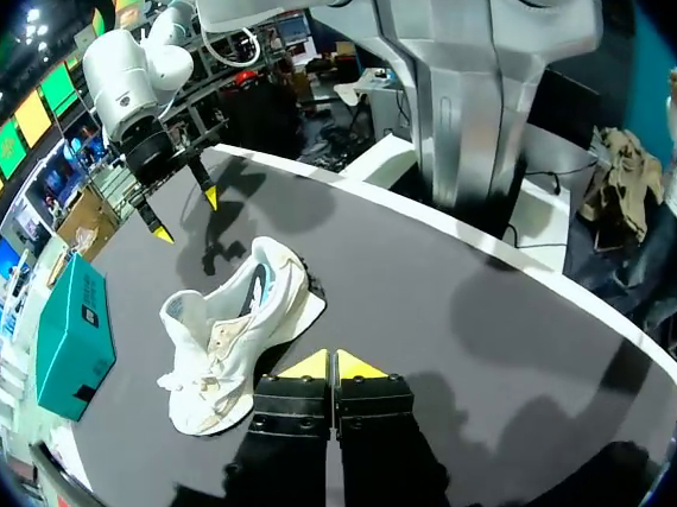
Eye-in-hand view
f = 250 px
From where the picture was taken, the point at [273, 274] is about 0.277 metres away.
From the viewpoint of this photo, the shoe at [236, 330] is 0.243 metres away.
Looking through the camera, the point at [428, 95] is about 0.507 metres away.
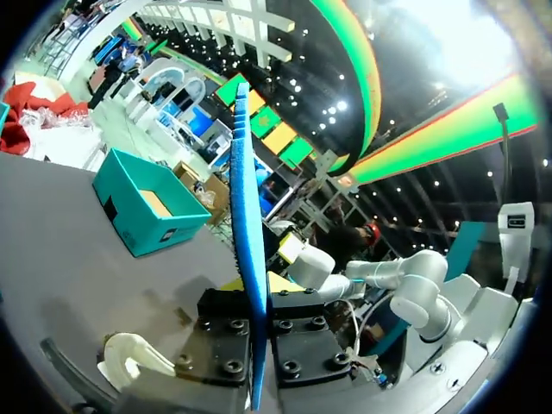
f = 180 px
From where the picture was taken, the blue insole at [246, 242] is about 0.066 metres away.
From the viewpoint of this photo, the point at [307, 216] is 2.370 metres away.
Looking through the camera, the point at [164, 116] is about 4.510 metres away.
